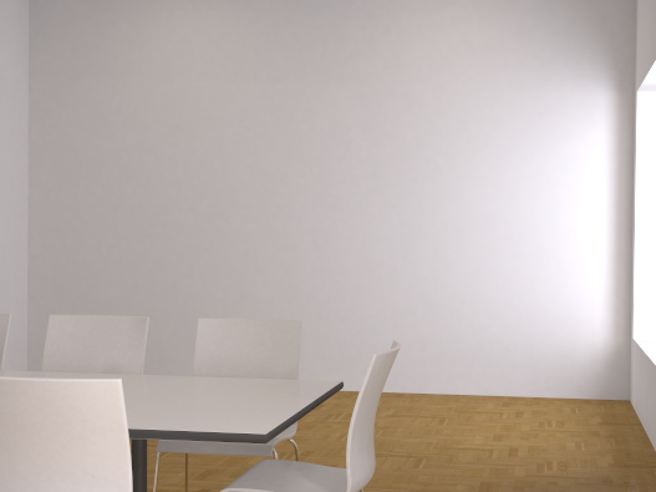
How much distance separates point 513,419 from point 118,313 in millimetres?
3675

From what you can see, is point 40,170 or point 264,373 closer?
point 264,373

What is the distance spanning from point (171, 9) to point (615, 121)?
386 centimetres

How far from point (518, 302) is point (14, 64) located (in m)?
4.71

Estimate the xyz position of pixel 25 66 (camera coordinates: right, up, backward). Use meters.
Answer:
(-2.63, 1.56, -9.74)

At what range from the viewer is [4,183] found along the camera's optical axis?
9.39m

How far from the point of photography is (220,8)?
372 inches

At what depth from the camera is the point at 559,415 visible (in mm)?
8033

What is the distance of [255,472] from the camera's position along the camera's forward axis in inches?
150

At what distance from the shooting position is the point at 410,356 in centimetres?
915

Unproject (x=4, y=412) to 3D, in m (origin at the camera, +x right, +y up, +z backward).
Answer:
(-0.84, -0.43, -2.90)

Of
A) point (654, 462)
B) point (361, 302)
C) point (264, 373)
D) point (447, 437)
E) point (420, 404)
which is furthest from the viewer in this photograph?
point (361, 302)

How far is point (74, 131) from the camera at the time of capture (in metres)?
9.72

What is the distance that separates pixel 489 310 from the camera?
9.02m

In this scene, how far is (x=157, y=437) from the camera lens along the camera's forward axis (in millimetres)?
3264

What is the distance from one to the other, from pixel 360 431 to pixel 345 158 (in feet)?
19.1

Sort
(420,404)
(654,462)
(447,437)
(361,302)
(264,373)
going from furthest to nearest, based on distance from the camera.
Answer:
(361,302) > (420,404) > (447,437) > (654,462) > (264,373)

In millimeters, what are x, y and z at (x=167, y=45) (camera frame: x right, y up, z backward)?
(-1373, 1717, -9547)

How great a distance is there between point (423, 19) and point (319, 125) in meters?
1.23

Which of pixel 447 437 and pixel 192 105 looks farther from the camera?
pixel 192 105

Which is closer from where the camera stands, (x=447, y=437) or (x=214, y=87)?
(x=447, y=437)

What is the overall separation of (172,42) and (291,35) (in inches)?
41.4

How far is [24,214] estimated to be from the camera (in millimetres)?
9746
